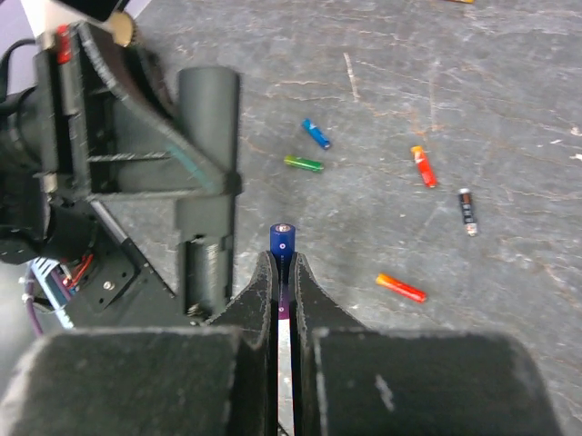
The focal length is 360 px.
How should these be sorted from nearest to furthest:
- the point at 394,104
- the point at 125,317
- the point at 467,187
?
the point at 467,187
the point at 394,104
the point at 125,317

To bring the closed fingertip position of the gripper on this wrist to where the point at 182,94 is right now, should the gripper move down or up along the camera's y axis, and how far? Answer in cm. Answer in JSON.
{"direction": "up", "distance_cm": 8.9}

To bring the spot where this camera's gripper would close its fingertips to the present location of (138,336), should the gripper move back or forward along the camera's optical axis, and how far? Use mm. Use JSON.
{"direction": "back", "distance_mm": 115}

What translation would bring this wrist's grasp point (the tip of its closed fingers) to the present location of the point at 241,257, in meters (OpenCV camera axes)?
(-0.049, 0.023, 0.228)

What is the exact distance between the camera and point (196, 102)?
195mm

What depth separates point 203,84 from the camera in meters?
0.193

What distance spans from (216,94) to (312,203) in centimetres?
19.5

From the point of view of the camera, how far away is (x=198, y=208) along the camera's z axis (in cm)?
20.5

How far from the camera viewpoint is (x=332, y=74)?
40.7cm

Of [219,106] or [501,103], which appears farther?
[501,103]

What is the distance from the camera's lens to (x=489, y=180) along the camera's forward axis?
321 millimetres

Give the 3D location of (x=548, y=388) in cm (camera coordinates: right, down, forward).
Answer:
(19.6, 12.8, 26.5)

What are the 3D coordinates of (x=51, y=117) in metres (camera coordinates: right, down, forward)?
(-0.133, -0.057, 0.197)

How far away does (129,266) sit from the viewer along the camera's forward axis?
1.339 feet

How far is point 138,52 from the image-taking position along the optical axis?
22.7cm

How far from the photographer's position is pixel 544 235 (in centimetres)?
29.5

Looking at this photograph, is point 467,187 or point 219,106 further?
point 467,187

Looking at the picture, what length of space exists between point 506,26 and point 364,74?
146 mm

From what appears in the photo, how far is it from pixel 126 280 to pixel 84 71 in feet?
0.876

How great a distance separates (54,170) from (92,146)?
0.082 feet

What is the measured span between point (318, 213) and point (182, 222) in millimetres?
181

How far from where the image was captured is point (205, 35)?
49.2 cm

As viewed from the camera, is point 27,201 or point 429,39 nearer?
point 27,201

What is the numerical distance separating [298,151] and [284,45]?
0.151 m

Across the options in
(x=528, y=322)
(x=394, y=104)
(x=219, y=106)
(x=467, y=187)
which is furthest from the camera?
(x=394, y=104)

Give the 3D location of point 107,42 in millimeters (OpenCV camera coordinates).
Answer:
(-104, -101, 202)

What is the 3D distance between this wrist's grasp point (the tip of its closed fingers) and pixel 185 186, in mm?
82
